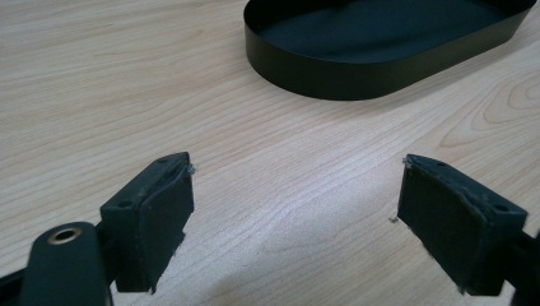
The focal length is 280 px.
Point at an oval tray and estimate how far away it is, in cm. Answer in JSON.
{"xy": [338, 49], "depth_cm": 24.9}
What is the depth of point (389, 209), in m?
0.14
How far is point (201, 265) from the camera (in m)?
0.12
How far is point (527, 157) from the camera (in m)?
0.17
